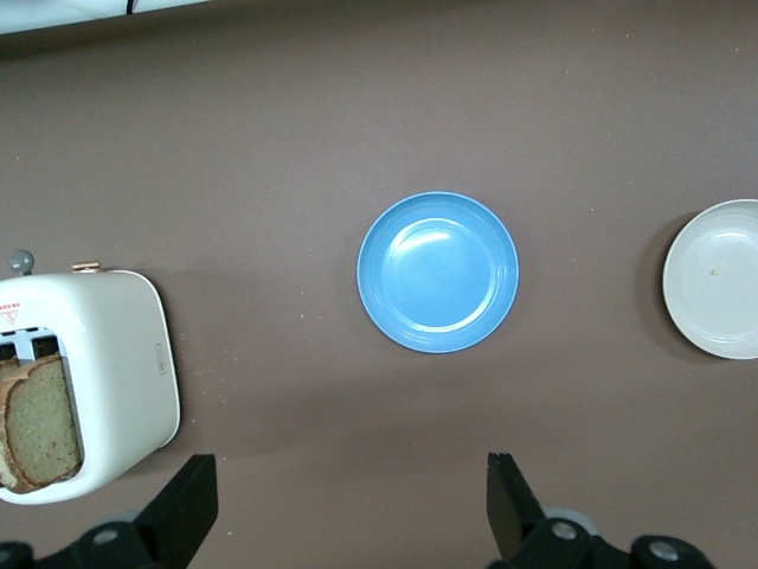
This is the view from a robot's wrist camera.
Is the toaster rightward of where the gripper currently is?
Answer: No
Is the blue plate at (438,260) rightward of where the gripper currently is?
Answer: Yes
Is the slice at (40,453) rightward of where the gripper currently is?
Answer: No
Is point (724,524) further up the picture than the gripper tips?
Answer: No.
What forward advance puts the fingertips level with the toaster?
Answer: Around 0.302 meters forward.
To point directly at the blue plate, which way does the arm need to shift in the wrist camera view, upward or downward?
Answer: Up, in its own frame.
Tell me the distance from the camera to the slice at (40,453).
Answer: 0.399 meters from the camera.
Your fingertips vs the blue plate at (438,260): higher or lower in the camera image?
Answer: In the camera image, the fingertips appear lower than the blue plate at (438,260).
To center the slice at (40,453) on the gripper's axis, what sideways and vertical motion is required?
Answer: The gripper should go 0.290 meters left and 0.101 meters down.
